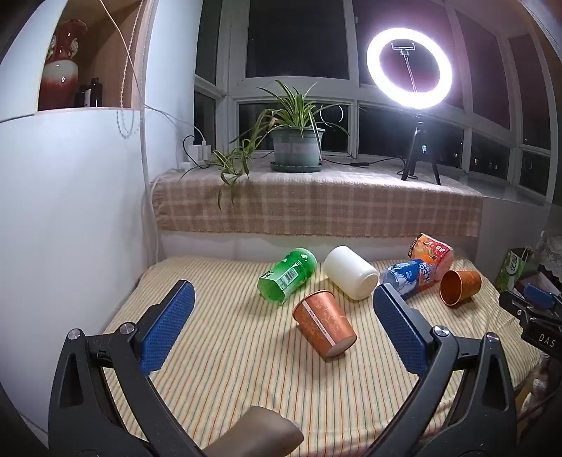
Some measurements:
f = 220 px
To start with the leftmost of the two items in the image, which should the arm pick up, the plant or the red-orange cup near [431, 251]?
The plant.

To tow the blue can near [407, 277] further from the centre of the photo, which side of it should the rope be tied to, left or right?
Right.

Were the photo reflected across its vertical midline, where would the red-orange cup near [431, 251] end up, left or right?
Left.

Does nudging the blue can near [407, 277] toward the right edge of the picture mean closing in on the plant sideways?
No.

If you convert top-origin pixel y to y-up coordinates using y' = height - y, which has the larger y', the plant or the blue can near [407, 277]?
The plant.

At a constant speed, which of the plant or the blue can near [407, 277] would the camera reach sooner if heading straight for it?
The blue can.

